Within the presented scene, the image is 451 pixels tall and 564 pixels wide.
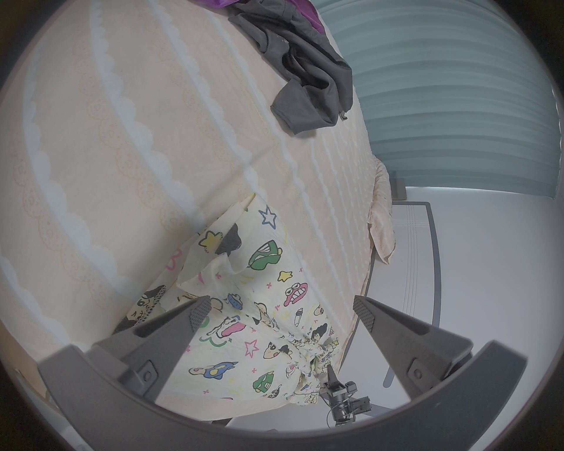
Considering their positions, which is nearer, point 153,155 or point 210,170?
point 153,155

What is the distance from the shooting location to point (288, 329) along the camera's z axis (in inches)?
8.44

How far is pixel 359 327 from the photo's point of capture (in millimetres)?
650

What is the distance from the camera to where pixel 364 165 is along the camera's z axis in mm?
666

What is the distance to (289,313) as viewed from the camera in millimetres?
227

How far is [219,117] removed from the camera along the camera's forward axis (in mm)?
126

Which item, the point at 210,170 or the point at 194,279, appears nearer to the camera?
the point at 194,279

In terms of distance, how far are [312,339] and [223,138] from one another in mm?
388

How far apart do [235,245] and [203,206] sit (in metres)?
0.047

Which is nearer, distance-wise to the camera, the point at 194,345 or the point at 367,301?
the point at 367,301

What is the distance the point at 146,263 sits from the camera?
0.291ft

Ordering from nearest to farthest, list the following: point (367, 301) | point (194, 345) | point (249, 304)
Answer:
point (367, 301) → point (194, 345) → point (249, 304)

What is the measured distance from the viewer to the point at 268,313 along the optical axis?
7.32 inches

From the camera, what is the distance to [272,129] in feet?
0.602

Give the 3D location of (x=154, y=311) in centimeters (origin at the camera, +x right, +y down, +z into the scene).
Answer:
(-9.9, 6.6, 8.6)

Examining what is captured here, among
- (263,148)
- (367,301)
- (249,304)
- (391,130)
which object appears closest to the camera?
(367,301)

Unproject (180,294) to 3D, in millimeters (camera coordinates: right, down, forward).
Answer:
(-77, 53, 96)

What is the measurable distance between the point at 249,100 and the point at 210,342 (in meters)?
0.265

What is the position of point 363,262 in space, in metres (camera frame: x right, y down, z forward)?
(0.407, 0.181, 0.693)

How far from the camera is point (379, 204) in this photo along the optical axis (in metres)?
0.713

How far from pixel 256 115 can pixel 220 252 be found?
16.6 centimetres

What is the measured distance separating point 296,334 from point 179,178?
28.2cm

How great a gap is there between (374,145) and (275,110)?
1.473 m
